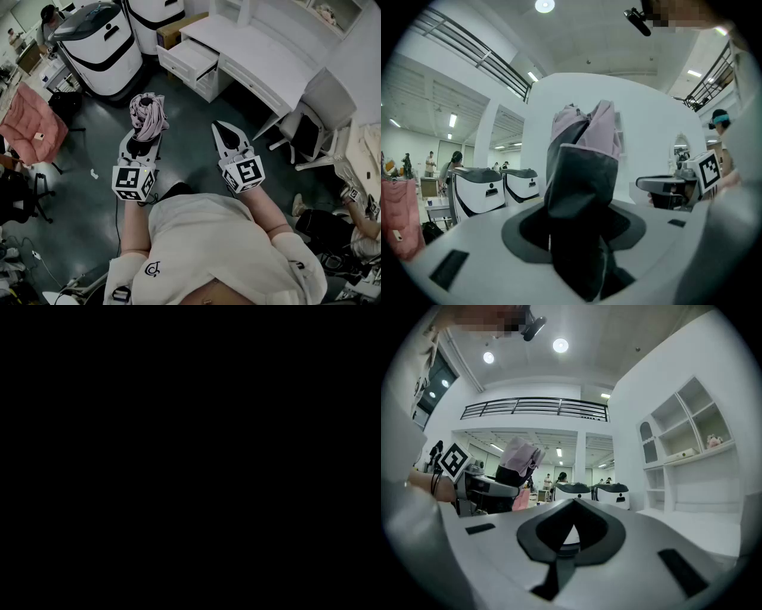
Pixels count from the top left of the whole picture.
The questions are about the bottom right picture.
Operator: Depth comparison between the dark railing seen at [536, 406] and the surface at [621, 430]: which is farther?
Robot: the dark railing seen at [536, 406]
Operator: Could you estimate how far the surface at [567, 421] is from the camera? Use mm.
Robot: around 2262 mm
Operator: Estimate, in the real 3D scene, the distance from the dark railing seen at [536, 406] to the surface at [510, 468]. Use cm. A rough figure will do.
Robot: around 294 cm
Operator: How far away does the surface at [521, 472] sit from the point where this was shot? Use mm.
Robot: around 185 mm
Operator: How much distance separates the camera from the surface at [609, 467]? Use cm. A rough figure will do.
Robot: around 488 cm
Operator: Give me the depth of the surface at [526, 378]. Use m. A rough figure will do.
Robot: around 2.70 m
